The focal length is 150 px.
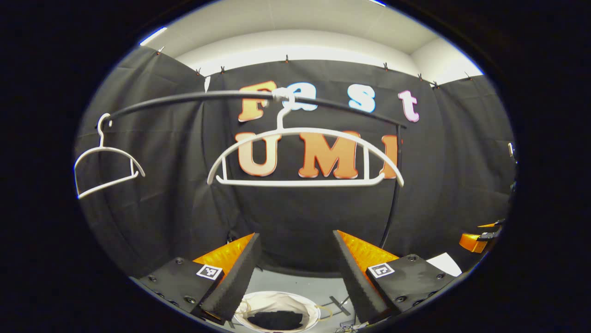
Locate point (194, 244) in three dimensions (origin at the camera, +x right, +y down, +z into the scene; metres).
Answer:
(-0.725, 0.619, 0.751)

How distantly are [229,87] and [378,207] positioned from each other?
1.45 m

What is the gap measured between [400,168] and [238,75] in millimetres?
1245

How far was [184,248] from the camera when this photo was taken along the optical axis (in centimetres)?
65.4

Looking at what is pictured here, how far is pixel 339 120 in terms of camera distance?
811 mm

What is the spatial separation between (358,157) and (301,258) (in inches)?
40.36

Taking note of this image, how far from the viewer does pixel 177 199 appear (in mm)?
704

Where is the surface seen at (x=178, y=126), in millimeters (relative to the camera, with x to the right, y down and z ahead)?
(-763, -321, 706)

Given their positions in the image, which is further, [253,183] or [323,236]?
[323,236]

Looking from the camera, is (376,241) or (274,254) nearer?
(376,241)

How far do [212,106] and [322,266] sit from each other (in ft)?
5.87

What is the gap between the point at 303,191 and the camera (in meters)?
0.93

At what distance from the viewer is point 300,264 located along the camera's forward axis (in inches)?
42.21

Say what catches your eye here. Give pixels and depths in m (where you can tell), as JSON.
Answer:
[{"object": "laundry hamper", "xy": [277, 307]}, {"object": "black rail", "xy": [185, 99], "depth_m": 0.179}, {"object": "bare white hanger", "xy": [304, 157]}]

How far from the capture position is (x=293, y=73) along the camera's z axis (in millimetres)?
825

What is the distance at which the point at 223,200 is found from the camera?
1.02 metres

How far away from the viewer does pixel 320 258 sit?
102.4 cm

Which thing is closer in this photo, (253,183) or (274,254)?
(253,183)
